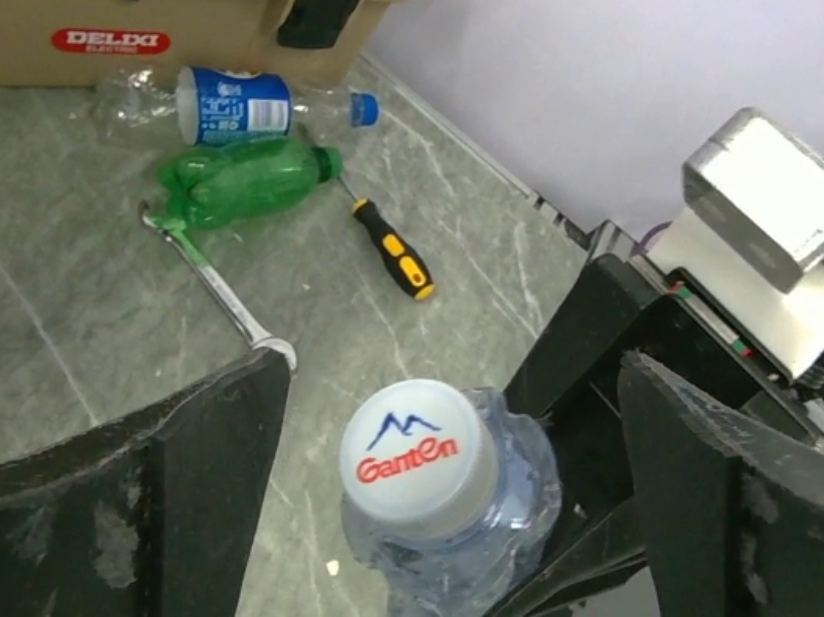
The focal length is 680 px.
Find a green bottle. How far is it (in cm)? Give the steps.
Pixel: (246, 185)
Endpoints: (231, 142), (254, 217)
Span in pixels = sqrt((254 - 231)**2 + (217 - 142)**2) = 78 px
Actual span ~ 5.9 cm
Depth = focal length * actual span / span in pixels = 680 * 5.9 / 78 = 51.4 cm
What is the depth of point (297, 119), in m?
0.58
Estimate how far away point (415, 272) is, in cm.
58.4
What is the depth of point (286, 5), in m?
0.49
